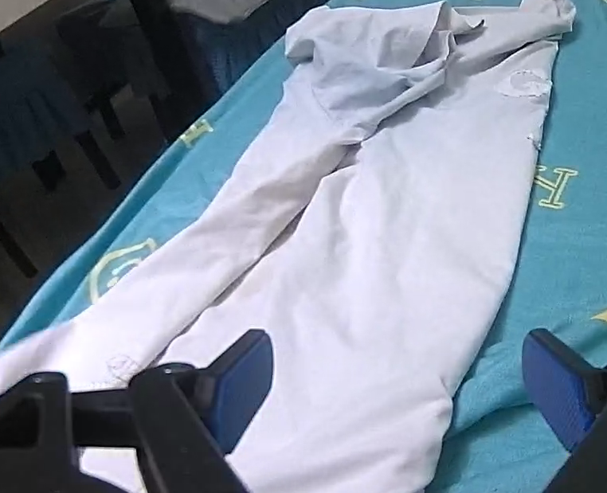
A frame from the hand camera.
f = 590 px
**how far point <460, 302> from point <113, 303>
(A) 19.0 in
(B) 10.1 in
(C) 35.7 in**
B

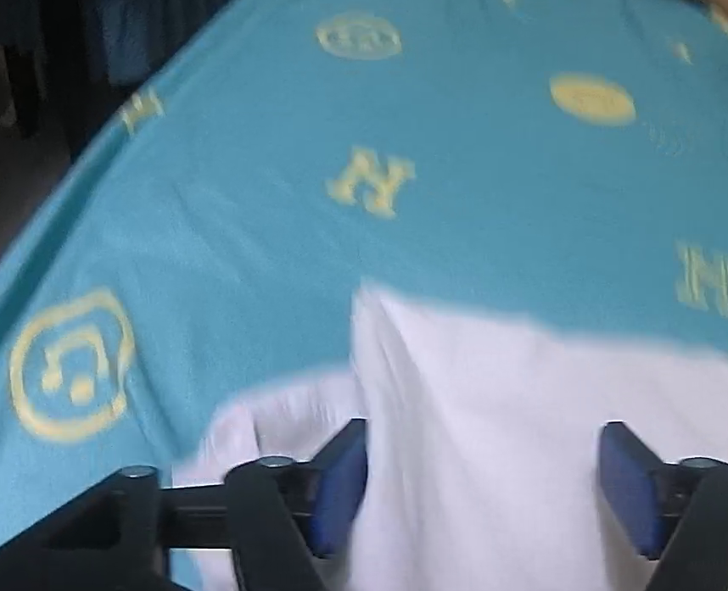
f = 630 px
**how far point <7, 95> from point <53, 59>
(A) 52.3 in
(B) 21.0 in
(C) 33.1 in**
B

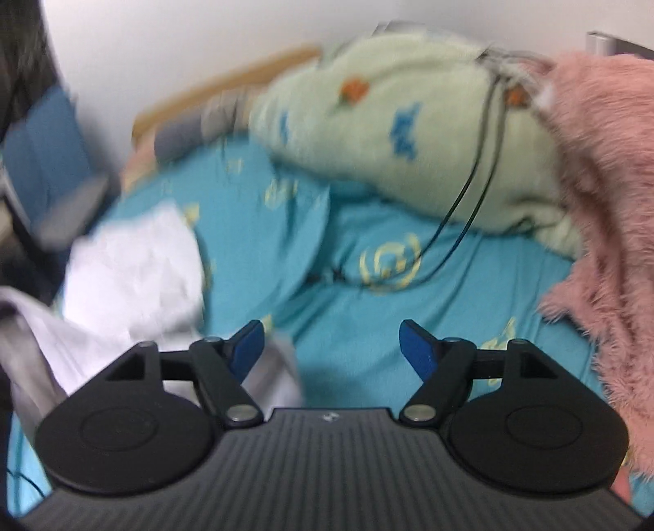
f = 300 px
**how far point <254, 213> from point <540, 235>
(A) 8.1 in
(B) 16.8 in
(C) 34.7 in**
B

